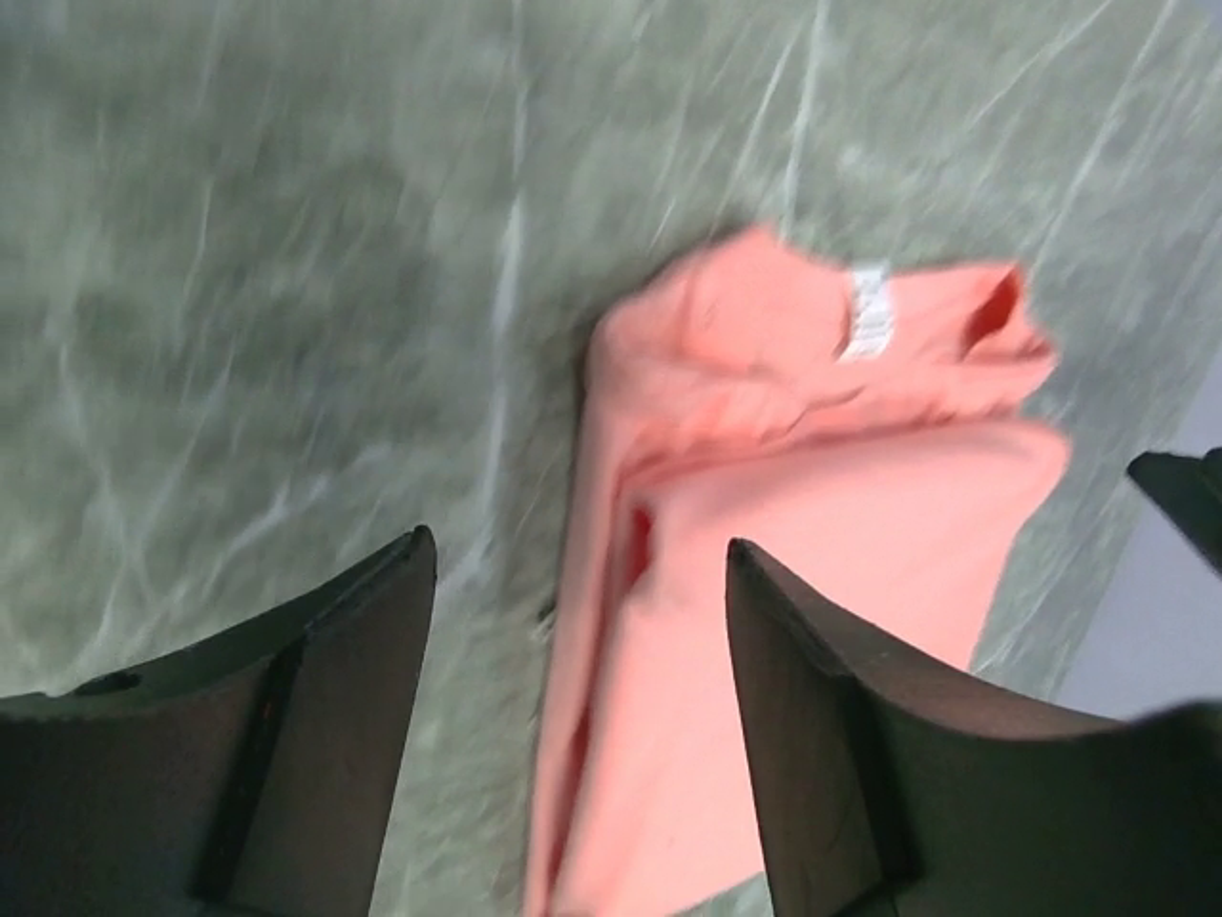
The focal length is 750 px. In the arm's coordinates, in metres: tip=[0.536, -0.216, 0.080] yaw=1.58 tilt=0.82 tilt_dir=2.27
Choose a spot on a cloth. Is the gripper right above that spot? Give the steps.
Cloth: at (799, 405)
Going straight down, the gripper lands at: (442, 463)
Offset right in the image ≈ 0.128 m
Offset up in the image ≈ -0.007 m (as if seen from straight overhead; perspective puts the point's pixel above the landing spot)
Image right, in the arm's axes = (cos(yaw), sin(yaw)) = (cos(1.58), sin(1.58)) = (-0.009, 1.000)
Image up, in the arm's axes = (-sin(yaw), cos(yaw)) = (-1.000, -0.009)
Move = offset right × image right + offset up × image up = 0.128 × (-0.009, 1.000) + (-0.007) × (-1.000, -0.009) = (0.006, 0.128) m
Target = tip + move = (0.536, -0.216) + (0.006, 0.128) = (0.542, -0.088) m
Length of the move = √(0.006² + 0.128²) = 0.128 m
Lined up (within 0.02 m)? 0.128 ≥ 0.02, so no
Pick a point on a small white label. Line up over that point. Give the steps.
Small white label: at (871, 329)
Going straight down, the gripper lands at: (442, 463)
Offset right in the image ≈ 0.159 m
Offset up in the image ≈ 0.017 m
Image right, in the arm's axes = (cos(yaw), sin(yaw)) = (cos(1.58), sin(1.58)) = (-0.009, 1.000)
Image up, in the arm's axes = (-sin(yaw), cos(yaw)) = (-1.000, -0.009)
Move = offset right × image right + offset up × image up = 0.159 × (-0.009, 1.000) + 0.017 × (-1.000, -0.009) = (-0.018, 0.159) m
Target = tip + move = (0.536, -0.216) + (-0.018, 0.159) = (0.518, -0.057) m
Length of the move = √((-0.018)² + 0.159²) = 0.160 m
Lined up already (within 0.02 m)? 0.160 ≥ 0.02, so no
